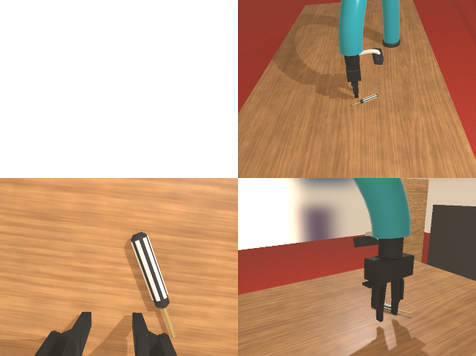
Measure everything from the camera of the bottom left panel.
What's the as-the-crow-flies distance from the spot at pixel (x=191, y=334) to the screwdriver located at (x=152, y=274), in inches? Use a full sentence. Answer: The screwdriver located at (x=152, y=274) lies at a distance from the spot at pixel (x=191, y=334) of about 3.2 in.
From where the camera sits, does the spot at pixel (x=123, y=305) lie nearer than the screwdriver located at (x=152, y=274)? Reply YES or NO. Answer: NO
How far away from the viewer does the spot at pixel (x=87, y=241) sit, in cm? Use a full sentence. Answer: Relative to the camera, the spot at pixel (x=87, y=241) sits at a depth of 16.1 cm.
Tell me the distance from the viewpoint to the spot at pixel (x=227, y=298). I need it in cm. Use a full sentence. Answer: The spot at pixel (x=227, y=298) appears at a camera distance of 16.7 cm.
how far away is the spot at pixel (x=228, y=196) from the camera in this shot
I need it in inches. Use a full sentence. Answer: Looking through the camera, the spot at pixel (x=228, y=196) is about 5.8 in away.
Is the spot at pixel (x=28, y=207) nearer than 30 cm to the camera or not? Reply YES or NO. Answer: YES
